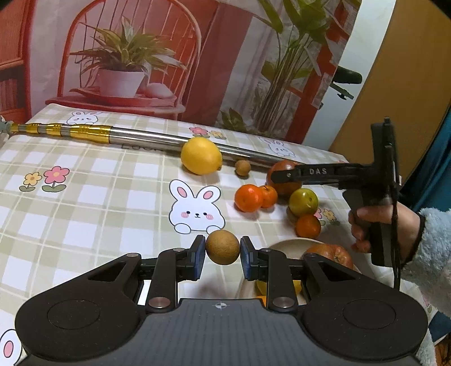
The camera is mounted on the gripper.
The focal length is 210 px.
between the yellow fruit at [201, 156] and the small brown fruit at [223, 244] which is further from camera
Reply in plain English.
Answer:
Ranking the yellow fruit at [201, 156] and the small brown fruit at [223, 244] by depth, the farther comes out as the yellow fruit.
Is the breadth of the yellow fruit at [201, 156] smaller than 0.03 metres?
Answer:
no
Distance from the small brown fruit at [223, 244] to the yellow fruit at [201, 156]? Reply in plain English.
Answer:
The Euclidean distance from the yellow fruit at [201, 156] to the small brown fruit at [223, 244] measures 0.180 metres.
